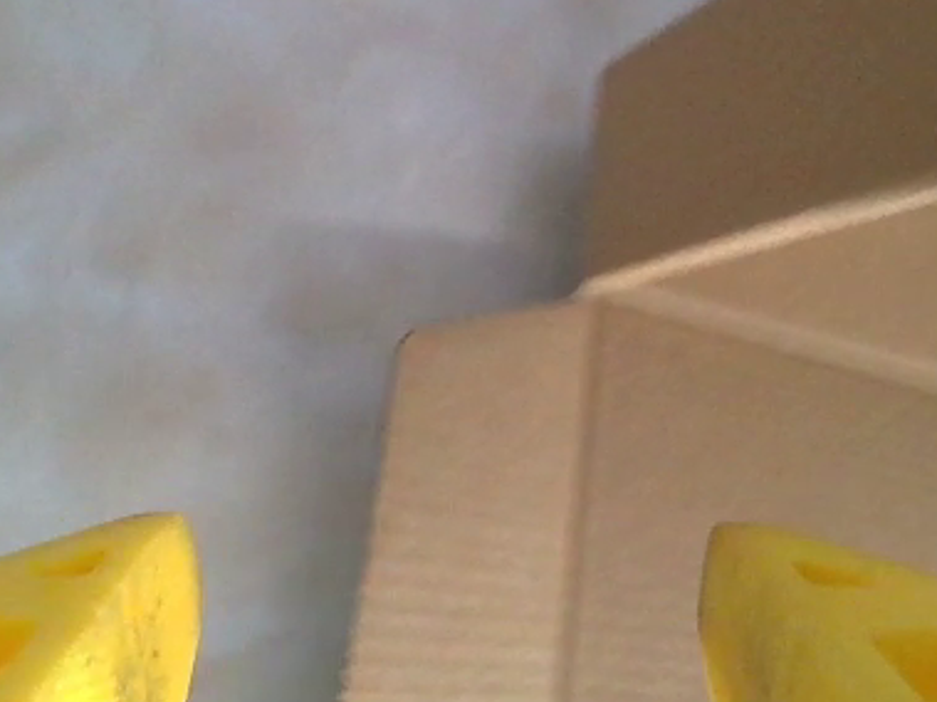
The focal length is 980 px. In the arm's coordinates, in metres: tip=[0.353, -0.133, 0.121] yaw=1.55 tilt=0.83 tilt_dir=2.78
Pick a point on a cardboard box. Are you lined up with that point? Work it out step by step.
Cardboard box: pixel (935, 119)
Going straight down, the gripper lands at: (259, 549)
Offset right in the image ≈ 0.066 m
Offset up in the image ≈ 0.055 m
Image right, in the arm's axes = (cos(yaw), sin(yaw)) = (cos(1.55), sin(1.55)) = (0.021, 1.000)
Image up, in the arm's axes = (-sin(yaw), cos(yaw)) = (-1.000, 0.021)
Move = offset right × image right + offset up × image up = 0.066 × (0.021, 1.000) + 0.055 × (-1.000, 0.021) = (-0.054, 0.067) m
Goal = tip + move = (0.353, -0.133) + (-0.054, 0.067) = (0.299, -0.066) m
Length of the move = √((-0.054)² + 0.067²) = 0.086 m
Lined up (within 0.02 m)? 0.086 ≥ 0.02, so no
